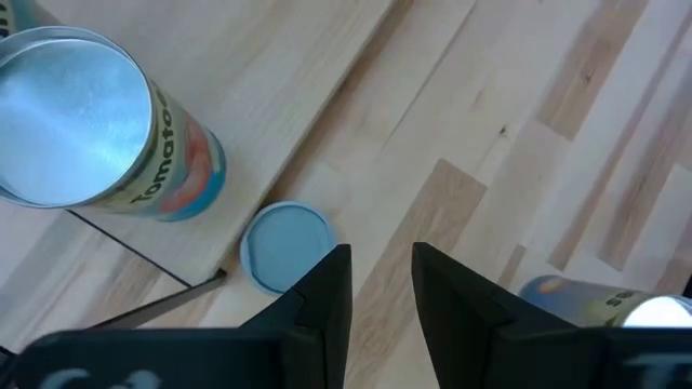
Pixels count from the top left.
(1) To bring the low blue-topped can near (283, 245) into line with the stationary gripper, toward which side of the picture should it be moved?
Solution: right
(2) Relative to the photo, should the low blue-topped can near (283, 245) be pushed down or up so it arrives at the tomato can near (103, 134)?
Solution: up
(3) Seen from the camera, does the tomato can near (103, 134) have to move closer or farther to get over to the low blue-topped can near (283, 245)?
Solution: farther
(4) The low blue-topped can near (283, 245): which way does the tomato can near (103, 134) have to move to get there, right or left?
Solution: right
